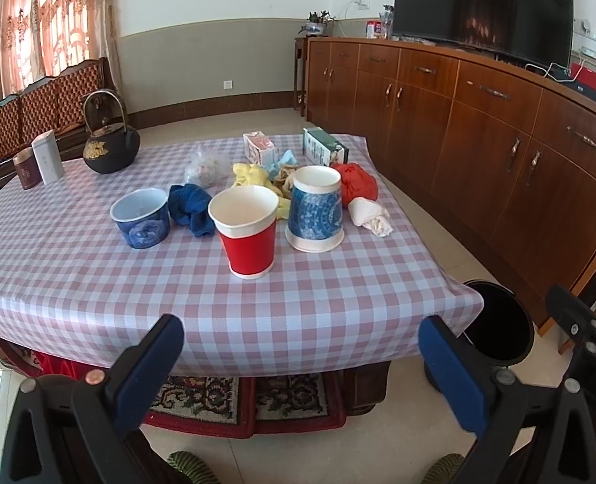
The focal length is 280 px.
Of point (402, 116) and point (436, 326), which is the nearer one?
point (436, 326)

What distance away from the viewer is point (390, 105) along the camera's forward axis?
1.260 m

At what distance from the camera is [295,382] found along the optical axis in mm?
539

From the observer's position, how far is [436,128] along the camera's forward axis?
1021 millimetres

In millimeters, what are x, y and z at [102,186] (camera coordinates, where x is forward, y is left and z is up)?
(472, 409, 115)

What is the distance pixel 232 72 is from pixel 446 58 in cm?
210.0

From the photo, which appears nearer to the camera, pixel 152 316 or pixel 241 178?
pixel 152 316

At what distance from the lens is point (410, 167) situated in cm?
125.6

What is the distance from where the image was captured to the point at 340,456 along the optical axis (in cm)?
48.5

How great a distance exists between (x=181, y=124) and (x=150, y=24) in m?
1.088

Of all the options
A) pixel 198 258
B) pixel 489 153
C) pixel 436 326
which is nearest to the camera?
pixel 436 326

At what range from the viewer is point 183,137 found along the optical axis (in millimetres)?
2000

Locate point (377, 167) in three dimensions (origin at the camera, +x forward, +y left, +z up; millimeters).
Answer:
(1531, -459, 430)

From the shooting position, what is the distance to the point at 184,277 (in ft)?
0.964

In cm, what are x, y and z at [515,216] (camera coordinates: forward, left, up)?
(75.8, -76.1, 8.4)

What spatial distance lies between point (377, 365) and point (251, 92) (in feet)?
8.947

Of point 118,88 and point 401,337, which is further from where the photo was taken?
point 118,88

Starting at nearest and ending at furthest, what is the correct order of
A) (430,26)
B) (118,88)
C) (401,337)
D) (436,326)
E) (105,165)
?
(436,326)
(401,337)
(105,165)
(430,26)
(118,88)

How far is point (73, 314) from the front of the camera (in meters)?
0.242

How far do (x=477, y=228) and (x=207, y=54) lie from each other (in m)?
2.561

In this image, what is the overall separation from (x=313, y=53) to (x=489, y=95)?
159.7cm

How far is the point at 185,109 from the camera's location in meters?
2.340

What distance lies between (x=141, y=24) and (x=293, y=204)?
272.9 centimetres
